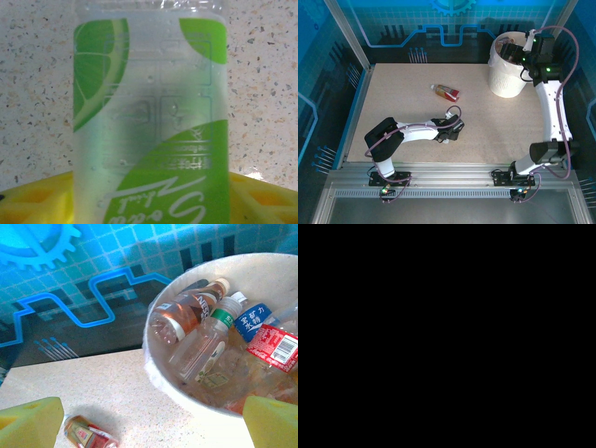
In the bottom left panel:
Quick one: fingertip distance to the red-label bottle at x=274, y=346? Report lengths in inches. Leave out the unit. 8.5
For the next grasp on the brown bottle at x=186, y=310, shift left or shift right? right
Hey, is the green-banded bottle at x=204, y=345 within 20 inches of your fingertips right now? Yes
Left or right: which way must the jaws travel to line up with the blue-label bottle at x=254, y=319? right
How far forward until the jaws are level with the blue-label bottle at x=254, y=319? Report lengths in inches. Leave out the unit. 8.6
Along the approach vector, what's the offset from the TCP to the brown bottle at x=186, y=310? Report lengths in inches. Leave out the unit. 6.9
